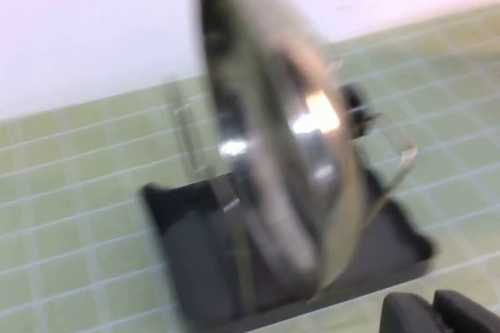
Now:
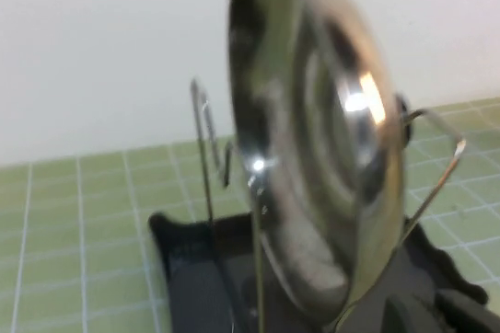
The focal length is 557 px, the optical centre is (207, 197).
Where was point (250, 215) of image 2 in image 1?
[231, 175]
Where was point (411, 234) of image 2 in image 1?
[373, 180]
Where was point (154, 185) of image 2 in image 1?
[137, 139]
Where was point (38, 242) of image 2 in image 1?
[39, 211]
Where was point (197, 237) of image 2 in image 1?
[185, 199]
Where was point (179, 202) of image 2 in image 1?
[163, 158]
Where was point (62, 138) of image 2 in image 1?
[42, 94]
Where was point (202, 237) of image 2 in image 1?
[189, 198]
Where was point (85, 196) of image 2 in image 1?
[74, 156]
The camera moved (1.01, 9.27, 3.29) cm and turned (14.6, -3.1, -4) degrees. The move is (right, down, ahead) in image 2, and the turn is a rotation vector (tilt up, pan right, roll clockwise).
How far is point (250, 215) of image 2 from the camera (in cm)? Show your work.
In image 1: (231, 175)
Lens distortion: small
Corrected for the turn = (231, 175) rotated by (-14.6, 3.1, 4) degrees = (259, 322)
Disparity in y = 322 - 215 = 107 px
Pixels from centre = 322 - 197 = 125 px
Depth = (focal length * move down - pixels from centre * move ahead) / disparity = (557 * 9.27 - 125 * 3.29) / 107 = (5163.39 - 411.25) / 107 = 4752.14 / 107 = 44.4 cm
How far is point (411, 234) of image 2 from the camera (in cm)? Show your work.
In image 1: (373, 180)
Lens distortion: small
Corrected for the turn = (373, 180) rotated by (-14.6, 3.1, 4) degrees = (407, 338)
Disparity in y = 338 - 234 = 104 px
Pixels from centre = 338 - 197 = 141 px
Depth = (focal length * move down - pixels from centre * move ahead) / disparity = (557 * 9.27 - 141 * 3.29) / 104 = (5163.39 - 463.89) / 104 = 4699.5 / 104 = 45.2 cm
